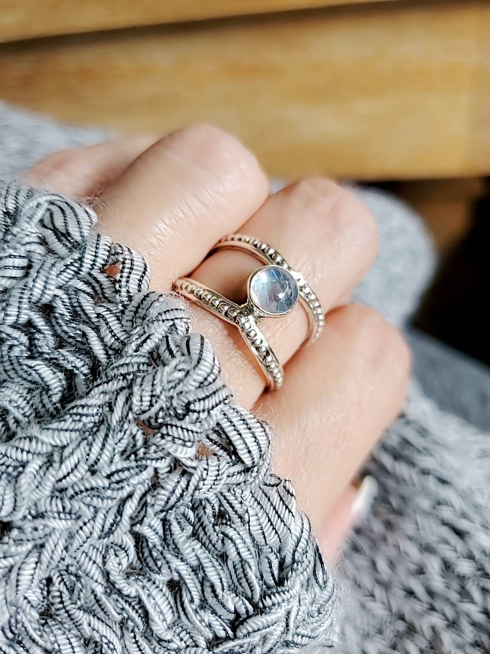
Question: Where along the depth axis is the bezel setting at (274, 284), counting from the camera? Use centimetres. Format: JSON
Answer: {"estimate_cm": 13.2}

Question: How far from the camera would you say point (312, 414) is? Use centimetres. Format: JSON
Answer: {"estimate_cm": 14.0}

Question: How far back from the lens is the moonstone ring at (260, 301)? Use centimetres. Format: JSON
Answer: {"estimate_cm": 13.1}

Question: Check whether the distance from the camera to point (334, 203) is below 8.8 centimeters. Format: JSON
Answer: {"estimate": false}

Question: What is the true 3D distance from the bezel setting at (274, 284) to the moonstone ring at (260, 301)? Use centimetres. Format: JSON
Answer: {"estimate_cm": 0.3}

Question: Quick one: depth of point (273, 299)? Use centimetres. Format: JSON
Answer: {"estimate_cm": 13.2}

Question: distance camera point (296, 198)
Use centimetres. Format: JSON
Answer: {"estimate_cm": 14.9}

